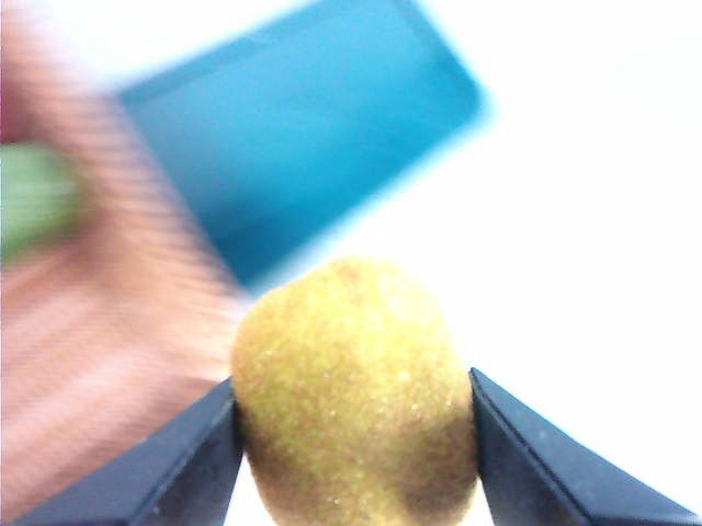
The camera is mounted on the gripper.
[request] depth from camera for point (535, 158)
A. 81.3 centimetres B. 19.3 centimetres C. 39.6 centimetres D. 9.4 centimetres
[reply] C.
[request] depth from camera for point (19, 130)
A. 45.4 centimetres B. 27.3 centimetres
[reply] B.
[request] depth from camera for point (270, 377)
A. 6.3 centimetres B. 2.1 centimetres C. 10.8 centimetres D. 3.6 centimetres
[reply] C.
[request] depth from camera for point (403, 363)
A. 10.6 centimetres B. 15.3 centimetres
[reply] A.
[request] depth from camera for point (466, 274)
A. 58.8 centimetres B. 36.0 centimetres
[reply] B.
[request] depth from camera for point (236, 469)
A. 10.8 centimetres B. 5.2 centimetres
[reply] A.
